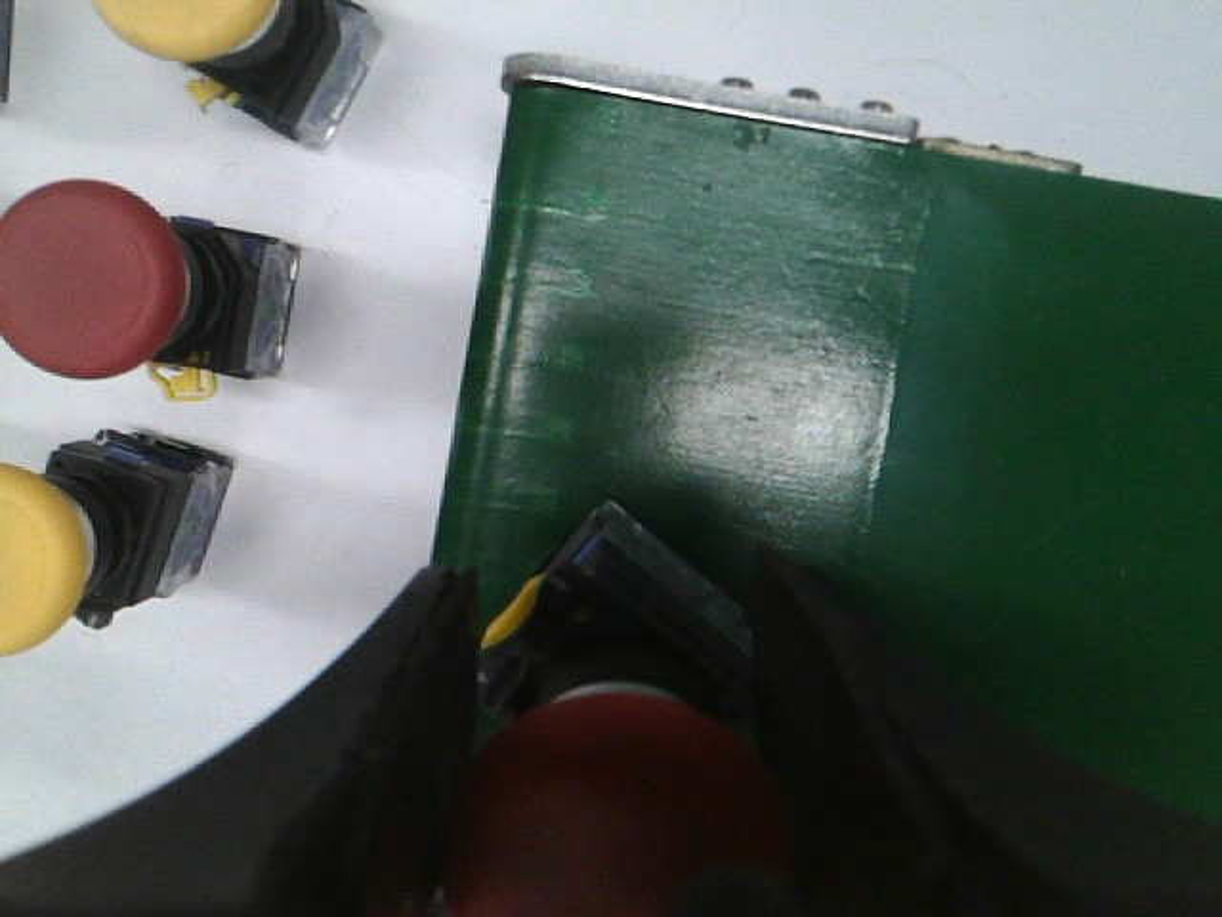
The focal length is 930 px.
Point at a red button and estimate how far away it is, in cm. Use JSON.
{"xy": [90, 258], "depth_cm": 17.9}
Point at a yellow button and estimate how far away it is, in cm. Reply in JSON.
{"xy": [44, 545], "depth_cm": 18.3}
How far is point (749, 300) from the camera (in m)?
0.18
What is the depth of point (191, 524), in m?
0.24
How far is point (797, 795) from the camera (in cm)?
10.7
